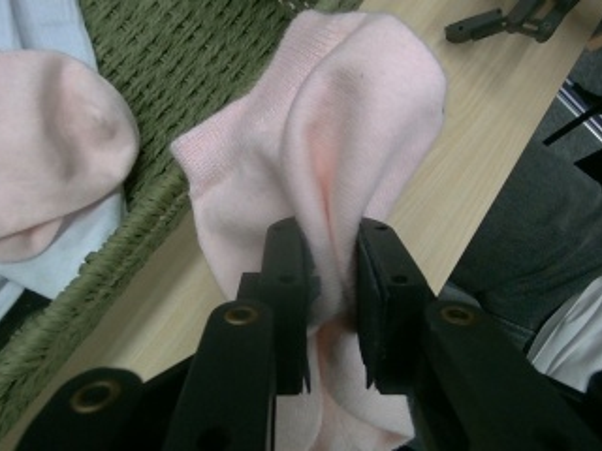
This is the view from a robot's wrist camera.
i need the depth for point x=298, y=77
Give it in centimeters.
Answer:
Close to 11.5 centimeters.
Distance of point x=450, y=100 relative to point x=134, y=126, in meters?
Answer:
About 0.240 meters, straight-line.
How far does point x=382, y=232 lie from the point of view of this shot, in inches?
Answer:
It's 4.0 inches away.
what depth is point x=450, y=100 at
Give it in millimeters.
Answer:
I'd estimate 327 millimeters.
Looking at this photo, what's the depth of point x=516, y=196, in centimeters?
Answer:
I'd say 42.1 centimeters.
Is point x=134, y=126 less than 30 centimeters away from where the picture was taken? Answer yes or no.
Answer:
Yes
